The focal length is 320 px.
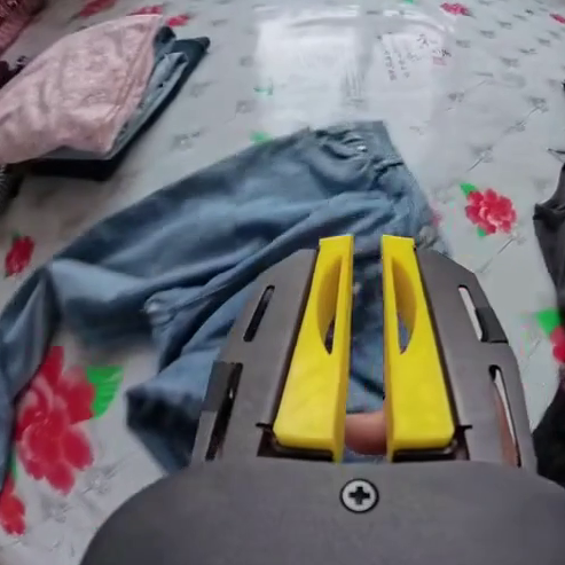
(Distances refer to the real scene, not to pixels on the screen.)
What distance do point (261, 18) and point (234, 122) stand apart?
37.4 cm

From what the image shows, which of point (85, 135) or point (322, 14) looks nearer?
point (85, 135)

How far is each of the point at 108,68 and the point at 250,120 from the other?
0.783 feet

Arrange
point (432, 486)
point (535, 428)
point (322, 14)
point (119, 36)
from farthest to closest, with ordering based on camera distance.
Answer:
point (322, 14) > point (119, 36) > point (535, 428) > point (432, 486)

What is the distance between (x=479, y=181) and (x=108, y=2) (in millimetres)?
1337

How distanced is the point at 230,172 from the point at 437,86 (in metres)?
0.404

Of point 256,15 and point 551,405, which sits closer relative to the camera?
point 551,405

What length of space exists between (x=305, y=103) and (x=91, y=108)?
32.9 centimetres

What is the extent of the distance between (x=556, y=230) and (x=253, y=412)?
486 mm

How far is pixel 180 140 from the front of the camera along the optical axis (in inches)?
19.13

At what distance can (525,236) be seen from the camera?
354 millimetres

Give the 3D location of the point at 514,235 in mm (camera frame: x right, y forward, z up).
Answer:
(312, 358, 59)

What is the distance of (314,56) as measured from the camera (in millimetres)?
525

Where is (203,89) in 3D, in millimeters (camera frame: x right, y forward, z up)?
(-159, 524, 345)

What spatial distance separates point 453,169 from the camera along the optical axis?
1.324ft

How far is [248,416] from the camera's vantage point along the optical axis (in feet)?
0.225

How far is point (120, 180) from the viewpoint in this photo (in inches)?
18.76

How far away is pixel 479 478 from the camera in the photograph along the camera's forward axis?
0.043 m

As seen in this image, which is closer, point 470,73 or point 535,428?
point 535,428

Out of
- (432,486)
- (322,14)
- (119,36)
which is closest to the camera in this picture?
(432,486)

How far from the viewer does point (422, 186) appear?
40.0 cm

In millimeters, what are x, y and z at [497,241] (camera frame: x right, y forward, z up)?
(283, 359, 50)

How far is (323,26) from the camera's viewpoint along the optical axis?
0.564 meters
